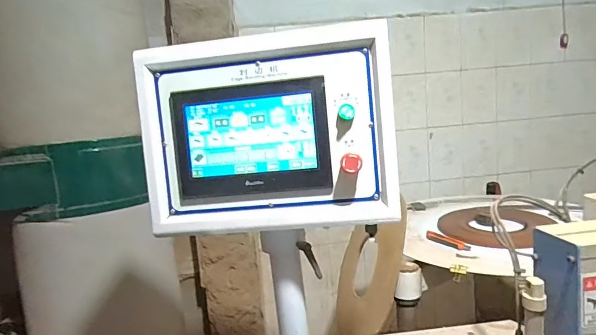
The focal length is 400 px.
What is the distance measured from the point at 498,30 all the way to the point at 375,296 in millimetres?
1827

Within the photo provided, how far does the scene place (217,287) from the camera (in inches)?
79.26

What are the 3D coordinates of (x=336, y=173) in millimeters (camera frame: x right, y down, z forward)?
(67, 11, 679)

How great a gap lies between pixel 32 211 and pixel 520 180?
2.440 metres

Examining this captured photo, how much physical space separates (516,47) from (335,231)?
4.868 feet

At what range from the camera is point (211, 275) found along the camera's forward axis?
2.032 metres

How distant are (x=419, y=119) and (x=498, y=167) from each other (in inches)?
21.43

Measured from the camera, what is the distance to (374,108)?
26.06 inches

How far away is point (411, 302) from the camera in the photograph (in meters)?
1.095

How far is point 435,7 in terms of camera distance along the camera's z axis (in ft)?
7.240

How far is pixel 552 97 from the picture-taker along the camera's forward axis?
2.369 m

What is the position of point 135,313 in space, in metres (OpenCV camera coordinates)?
(-0.725, 0.651, 1.760)

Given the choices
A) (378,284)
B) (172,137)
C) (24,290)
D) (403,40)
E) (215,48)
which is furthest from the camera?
(403,40)

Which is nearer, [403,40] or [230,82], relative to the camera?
[230,82]

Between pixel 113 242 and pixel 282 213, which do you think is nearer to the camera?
pixel 282 213

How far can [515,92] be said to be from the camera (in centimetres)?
238.7

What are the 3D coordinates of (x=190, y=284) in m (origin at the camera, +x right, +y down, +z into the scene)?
(-0.577, 0.628, 2.128)

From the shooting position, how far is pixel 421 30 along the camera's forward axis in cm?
221.9

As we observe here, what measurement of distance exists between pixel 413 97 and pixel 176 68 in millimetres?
1800

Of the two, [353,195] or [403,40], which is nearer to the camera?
[353,195]

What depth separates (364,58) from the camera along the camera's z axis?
660 mm

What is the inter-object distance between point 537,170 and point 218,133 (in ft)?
7.275

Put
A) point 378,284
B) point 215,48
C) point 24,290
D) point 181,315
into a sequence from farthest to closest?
1. point 181,315
2. point 24,290
3. point 378,284
4. point 215,48
